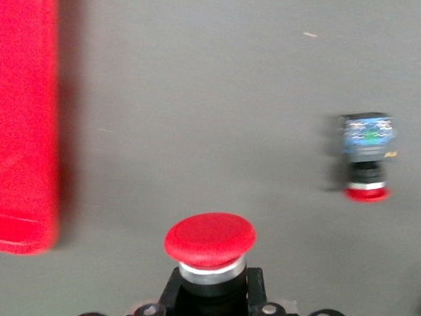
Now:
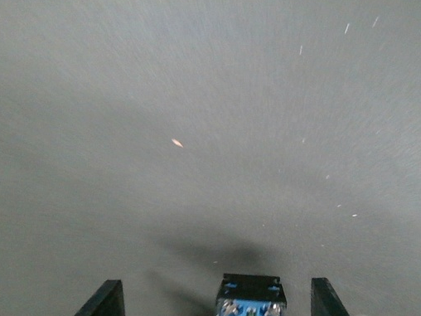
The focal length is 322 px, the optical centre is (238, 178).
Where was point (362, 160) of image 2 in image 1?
out of view
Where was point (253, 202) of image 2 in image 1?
[359, 63]
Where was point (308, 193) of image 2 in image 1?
[395, 51]
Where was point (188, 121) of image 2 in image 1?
[314, 15]
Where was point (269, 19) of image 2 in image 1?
out of view
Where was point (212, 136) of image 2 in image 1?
[330, 22]
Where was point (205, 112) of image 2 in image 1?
[325, 6]
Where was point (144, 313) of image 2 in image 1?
[294, 148]
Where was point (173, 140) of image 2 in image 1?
[305, 30]
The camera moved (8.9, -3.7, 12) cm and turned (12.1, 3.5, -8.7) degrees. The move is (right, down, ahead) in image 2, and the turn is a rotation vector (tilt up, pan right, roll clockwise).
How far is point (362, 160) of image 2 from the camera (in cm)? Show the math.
Same point in image 1: out of view, so can't triangulate
Depth ≈ 17.4 cm
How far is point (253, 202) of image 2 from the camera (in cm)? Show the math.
Same point in image 1: (359, 63)
Lens distortion: small
With the camera's turn undone = (359, 63) rotated by (-12.1, -3.5, 8.7) degrees = (342, 153)
Shift in x = 342 − 253 = 89 px
Pixels from centre = 342 − 238 = 104 px
Depth = (focal length × move right − pixels from centre × move ahead) / shift = (322 × 8.9 − 104 × 12) / 89 = (2865.8 − 1248) / 89 = 1617.8 / 89 = 18.2 cm
